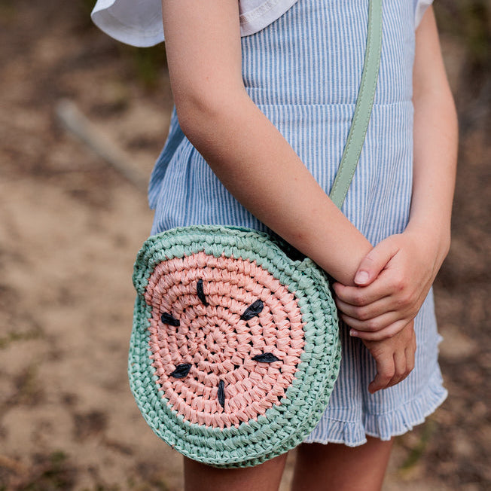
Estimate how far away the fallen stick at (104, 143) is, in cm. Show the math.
Endpoints: (57, 102), (146, 192)
Physical span ≈ 34.0 cm
Apparent span = √((146 − 57)² + (192 − 102)²) = 127 px
Focal length ≈ 1280 px
Depth = focal length × physical span / apparent span = 1280 × 34.0 / 127 = 342.7 cm
